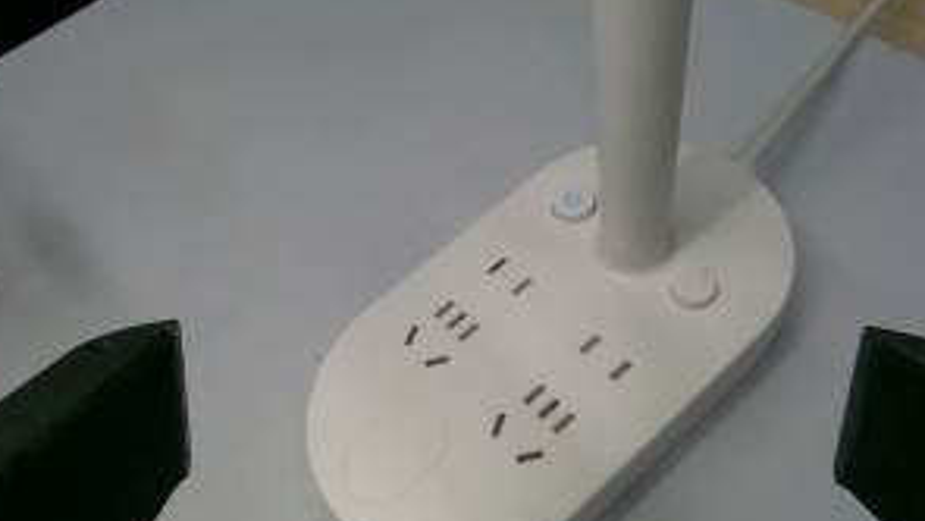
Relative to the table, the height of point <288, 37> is 0.0 inches.
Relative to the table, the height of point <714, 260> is 1.2 inches.
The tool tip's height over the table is 5.0 inches.
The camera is 8.8 inches above the table.
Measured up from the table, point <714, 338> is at 1.2 inches.
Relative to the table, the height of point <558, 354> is 1.2 inches.
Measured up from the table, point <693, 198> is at 1.2 inches.
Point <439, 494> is 1.2 inches above the table.
